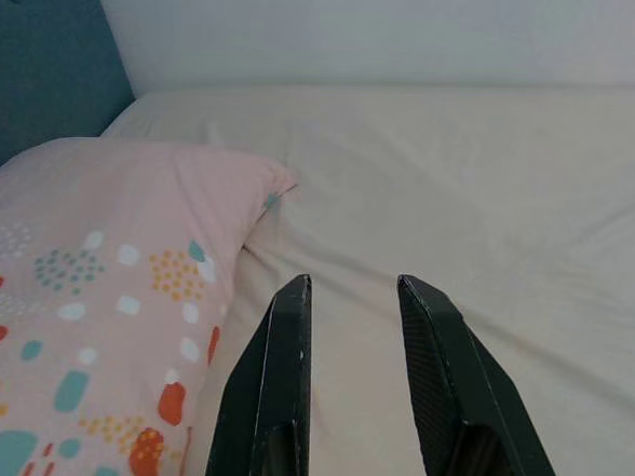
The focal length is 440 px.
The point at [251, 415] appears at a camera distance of 2.8 inches.
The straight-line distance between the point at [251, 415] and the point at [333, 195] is 23.0 inches.
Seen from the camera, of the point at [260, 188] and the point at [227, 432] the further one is the point at [260, 188].
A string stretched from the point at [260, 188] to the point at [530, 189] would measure 15.2 inches.
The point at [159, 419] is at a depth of 13.3 inches.
